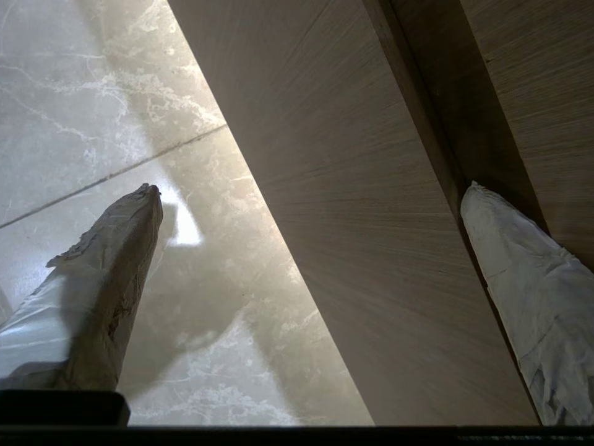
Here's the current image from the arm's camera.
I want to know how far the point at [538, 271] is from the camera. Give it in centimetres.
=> 8.3
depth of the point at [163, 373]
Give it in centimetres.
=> 55.4
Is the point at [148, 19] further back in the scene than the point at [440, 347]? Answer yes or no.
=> yes
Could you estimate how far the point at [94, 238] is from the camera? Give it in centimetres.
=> 9.1
